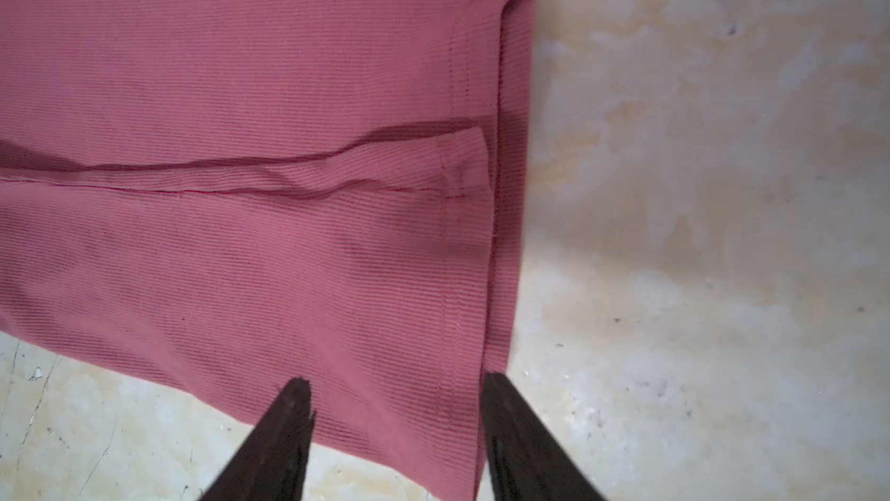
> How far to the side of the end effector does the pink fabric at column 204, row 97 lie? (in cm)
8.9 cm left to line up with the pink fabric at column 204, row 97.
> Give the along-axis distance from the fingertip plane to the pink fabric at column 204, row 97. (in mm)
Around 112 mm to go.
